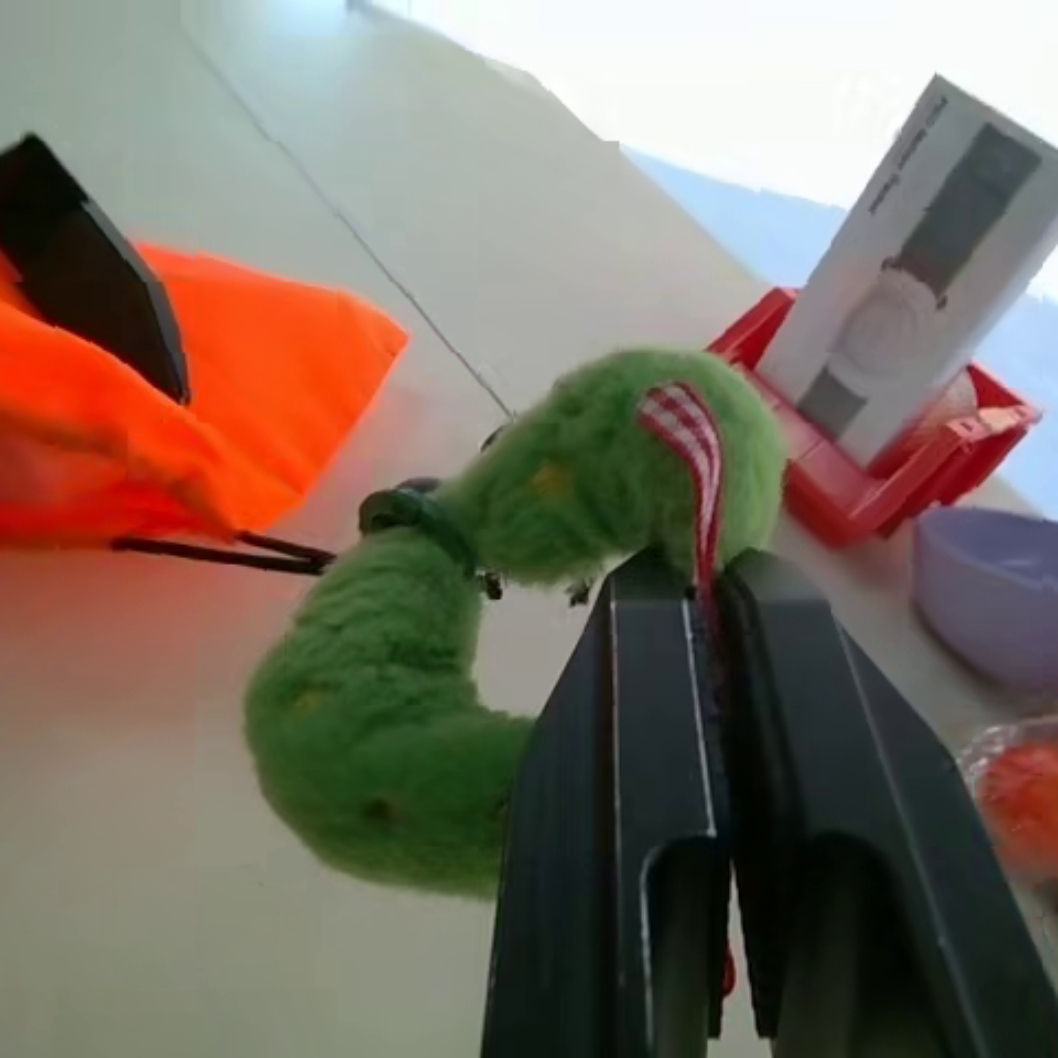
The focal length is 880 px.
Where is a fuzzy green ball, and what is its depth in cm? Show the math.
Position in the image: (468, 640)
Edges: (312, 850), (696, 352)
Span in pixels = √((696 − 312)² + (850 − 352)²) = 629 px
Real span ≈ 7.0 cm
Depth = focal length × real span / span in pixels = 880 × 7.0 / 629 = 9.8 cm
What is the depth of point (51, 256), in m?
0.219
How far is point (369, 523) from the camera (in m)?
0.115
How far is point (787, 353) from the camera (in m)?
0.440
